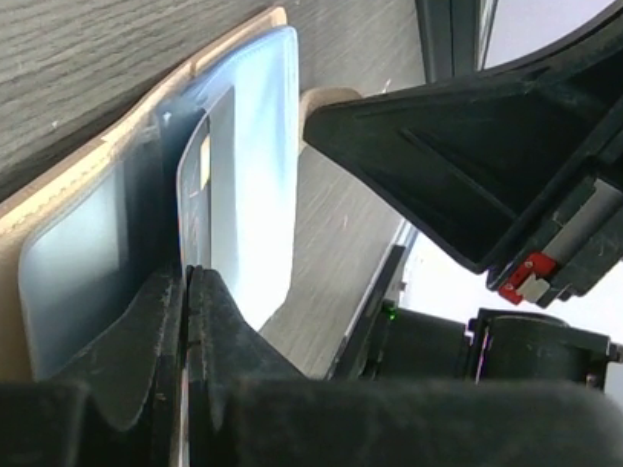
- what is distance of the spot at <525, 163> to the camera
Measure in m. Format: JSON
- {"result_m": 0.222}
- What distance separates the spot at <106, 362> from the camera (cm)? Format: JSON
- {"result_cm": 8.8}
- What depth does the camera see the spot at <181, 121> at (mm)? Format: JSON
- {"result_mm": 149}
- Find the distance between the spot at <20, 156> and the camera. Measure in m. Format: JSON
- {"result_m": 0.102}
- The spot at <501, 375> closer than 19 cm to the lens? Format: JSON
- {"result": false}
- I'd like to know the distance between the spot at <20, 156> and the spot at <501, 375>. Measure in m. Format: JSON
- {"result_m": 0.402}
